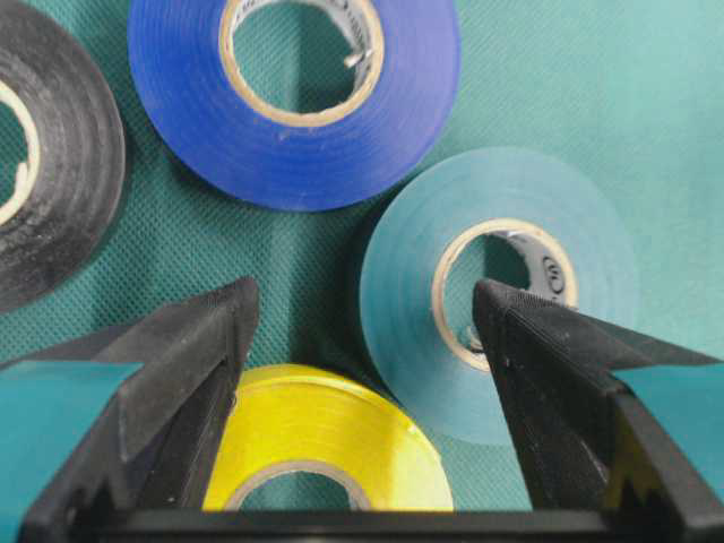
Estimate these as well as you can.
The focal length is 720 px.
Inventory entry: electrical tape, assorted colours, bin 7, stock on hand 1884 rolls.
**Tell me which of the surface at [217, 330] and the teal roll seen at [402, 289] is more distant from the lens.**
It's the teal roll seen at [402, 289].

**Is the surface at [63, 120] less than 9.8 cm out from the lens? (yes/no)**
No

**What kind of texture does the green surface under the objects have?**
It has a fine woven texture, like fabric.

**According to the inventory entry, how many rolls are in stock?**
The entry lists 1884 rolls in stock.

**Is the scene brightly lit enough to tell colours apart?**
Yes, the lighting is good enough to tell the different colours apart clearly.

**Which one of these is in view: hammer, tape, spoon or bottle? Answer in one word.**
Tape

